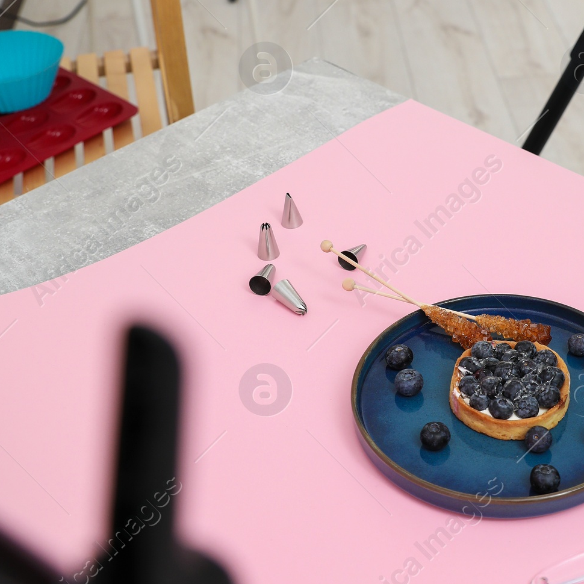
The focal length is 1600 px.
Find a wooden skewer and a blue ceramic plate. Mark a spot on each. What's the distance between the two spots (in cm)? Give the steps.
Wooden skewer: at (386, 283), depth ≈ 133.9 cm
Blue ceramic plate: at (481, 454), depth ≈ 121.1 cm
Offset across the image ≈ 14.6 cm
Depth offset = 133.9 - 121.1 = 12.8 cm
Total distance = √(offset across the image² + depth offset²) = √(14.6² + 12.8²) = 19.4 cm
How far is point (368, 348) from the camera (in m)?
1.283
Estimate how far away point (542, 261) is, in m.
1.387
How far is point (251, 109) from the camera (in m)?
1.610
